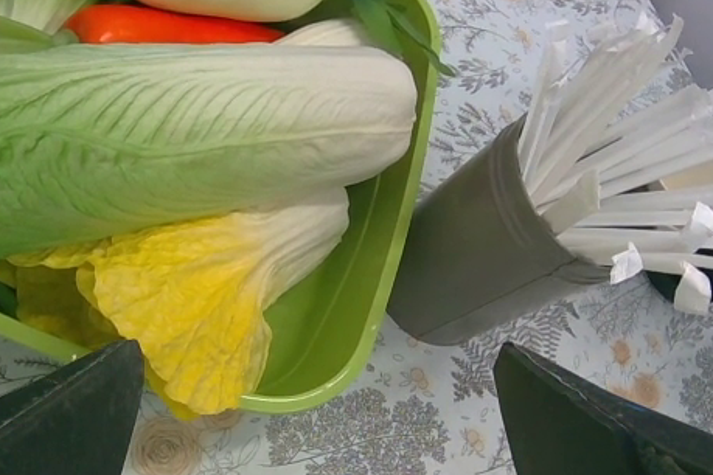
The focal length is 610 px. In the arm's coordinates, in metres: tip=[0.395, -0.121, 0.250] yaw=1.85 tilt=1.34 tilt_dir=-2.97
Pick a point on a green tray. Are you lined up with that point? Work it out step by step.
Green tray: pixel (325, 323)
Spot straight below the gripper: (154, 473)
Offset right in the image ≈ 0.088 m
Offset up in the image ≈ 0.091 m
Image right, in the arm's axes = (cos(yaw), sin(yaw)) = (cos(1.85), sin(1.85)) = (-0.276, 0.961)
Image up, in the arm's axes = (-sin(yaw), cos(yaw)) = (-0.961, -0.276)
Move = offset right · image right + offset up · image up = 0.088 · (-0.276, 0.961) + 0.091 · (-0.961, -0.276) = (-0.112, 0.059) m
New position = tip + move = (0.395, -0.121) + (-0.112, 0.059) = (0.283, -0.062) m
Length of the move = √((-0.112)² + 0.059²) = 0.127 m
Lined up (within 0.02 m)? 0.127 ≥ 0.02, so no
